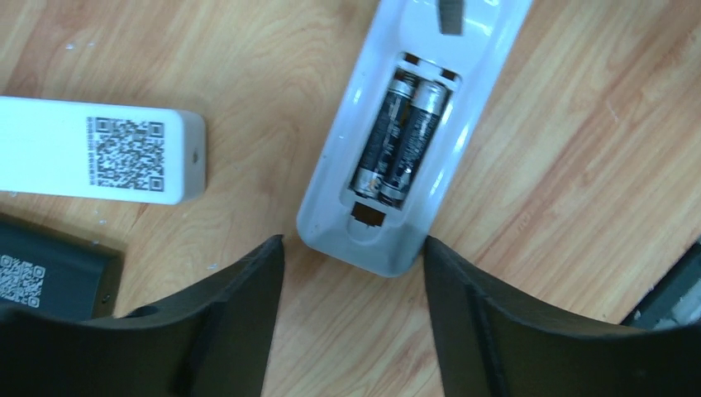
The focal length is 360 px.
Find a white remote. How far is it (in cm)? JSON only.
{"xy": [110, 152], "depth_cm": 12.9}
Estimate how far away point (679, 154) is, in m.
0.142
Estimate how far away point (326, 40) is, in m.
0.140
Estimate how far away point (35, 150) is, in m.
0.131
